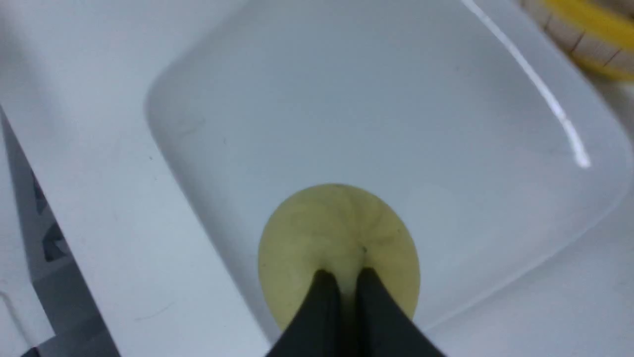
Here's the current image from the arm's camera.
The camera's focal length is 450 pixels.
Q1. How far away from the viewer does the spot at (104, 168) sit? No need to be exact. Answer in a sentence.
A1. The depth is 35 cm.

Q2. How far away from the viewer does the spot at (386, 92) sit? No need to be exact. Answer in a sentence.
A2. The depth is 28 cm.

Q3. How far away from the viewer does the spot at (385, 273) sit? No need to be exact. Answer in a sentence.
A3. The depth is 12 cm.

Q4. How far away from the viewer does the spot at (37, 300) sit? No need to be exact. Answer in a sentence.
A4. The depth is 39 cm.

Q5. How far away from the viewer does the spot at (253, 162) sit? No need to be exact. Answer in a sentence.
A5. The depth is 31 cm.

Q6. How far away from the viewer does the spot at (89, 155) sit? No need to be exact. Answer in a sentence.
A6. The depth is 36 cm.

